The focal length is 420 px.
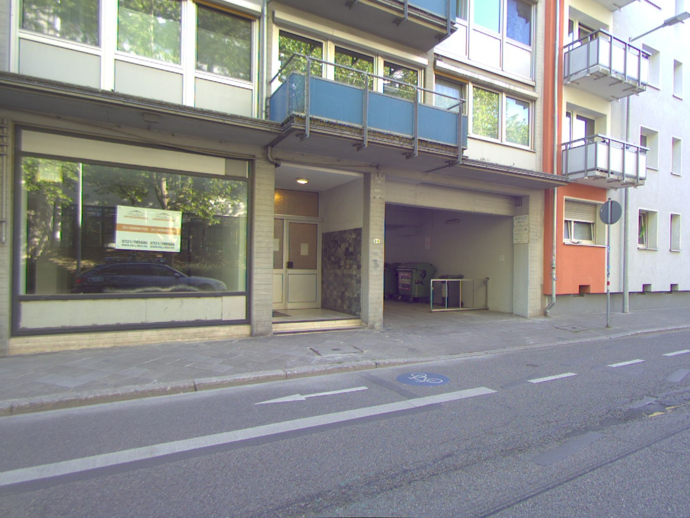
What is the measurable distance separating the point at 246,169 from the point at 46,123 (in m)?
3.11

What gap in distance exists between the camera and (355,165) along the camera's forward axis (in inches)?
366

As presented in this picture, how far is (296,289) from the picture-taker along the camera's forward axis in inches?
445

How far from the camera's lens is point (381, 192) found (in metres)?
10.2

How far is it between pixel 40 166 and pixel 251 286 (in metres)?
3.85

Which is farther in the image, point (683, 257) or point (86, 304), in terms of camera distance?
point (683, 257)

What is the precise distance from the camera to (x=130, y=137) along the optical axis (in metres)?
7.42

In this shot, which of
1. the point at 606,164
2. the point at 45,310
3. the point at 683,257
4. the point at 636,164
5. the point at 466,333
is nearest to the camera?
the point at 45,310

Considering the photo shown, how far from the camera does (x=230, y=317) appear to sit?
26.8 feet

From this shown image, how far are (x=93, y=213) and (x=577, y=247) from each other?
1788cm

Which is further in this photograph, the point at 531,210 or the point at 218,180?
the point at 531,210

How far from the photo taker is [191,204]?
12.4 metres

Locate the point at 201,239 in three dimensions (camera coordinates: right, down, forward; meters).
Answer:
(-4.30, -0.57, 13.04)

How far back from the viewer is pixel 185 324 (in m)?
7.83

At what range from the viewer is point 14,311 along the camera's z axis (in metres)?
6.71

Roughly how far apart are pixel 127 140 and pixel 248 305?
3424 millimetres

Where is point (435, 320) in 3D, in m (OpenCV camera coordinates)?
(2.23, 1.45, 10.31)

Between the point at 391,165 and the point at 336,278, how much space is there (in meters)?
3.06

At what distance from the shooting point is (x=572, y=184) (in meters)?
12.5

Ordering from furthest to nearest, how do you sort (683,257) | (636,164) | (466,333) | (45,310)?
(683,257) → (636,164) → (466,333) → (45,310)

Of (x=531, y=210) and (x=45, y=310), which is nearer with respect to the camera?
(x=45, y=310)

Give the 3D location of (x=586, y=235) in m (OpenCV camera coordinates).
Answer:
(7.99, -0.75, 13.64)

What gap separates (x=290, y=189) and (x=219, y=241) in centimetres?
233
